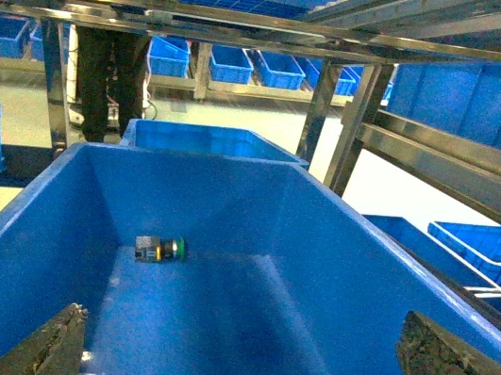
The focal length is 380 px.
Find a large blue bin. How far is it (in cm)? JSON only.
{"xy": [146, 134], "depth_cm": 97.3}
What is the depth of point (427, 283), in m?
0.294
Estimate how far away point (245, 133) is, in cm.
103.1
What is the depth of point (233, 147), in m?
1.038
